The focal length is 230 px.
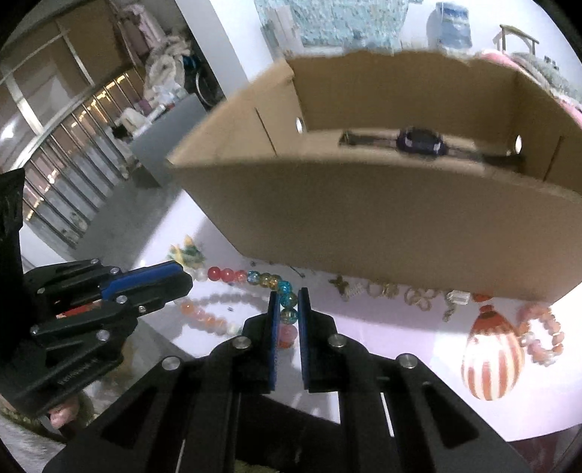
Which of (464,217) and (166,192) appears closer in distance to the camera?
(464,217)

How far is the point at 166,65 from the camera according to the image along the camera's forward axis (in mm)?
1271

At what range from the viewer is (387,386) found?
63mm

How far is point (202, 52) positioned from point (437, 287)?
1955 mm

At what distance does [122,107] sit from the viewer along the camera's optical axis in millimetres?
1622

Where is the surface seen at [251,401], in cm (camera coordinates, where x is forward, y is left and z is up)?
(13.5, 2.8, -12.0)

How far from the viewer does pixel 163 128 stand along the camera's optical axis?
45.45 inches

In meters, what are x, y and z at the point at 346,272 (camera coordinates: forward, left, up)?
(0.164, -0.041, -0.026)

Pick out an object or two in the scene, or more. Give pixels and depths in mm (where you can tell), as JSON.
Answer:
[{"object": "coral bead bracelet", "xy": [541, 337]}, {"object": "striped orange egg pendant", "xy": [490, 363]}, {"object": "dark watch", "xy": [421, 142], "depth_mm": 214}]

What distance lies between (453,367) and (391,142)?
23.8 cm

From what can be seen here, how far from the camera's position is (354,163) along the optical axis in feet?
0.253

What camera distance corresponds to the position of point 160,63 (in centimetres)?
126.6

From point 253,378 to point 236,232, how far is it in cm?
11.7

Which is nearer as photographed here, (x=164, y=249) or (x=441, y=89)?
(x=441, y=89)

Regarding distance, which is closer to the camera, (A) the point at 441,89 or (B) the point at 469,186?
(B) the point at 469,186

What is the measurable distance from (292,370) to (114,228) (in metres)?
1.778

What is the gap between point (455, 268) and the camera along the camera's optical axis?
0.109 m

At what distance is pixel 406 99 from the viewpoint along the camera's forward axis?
0.693 feet
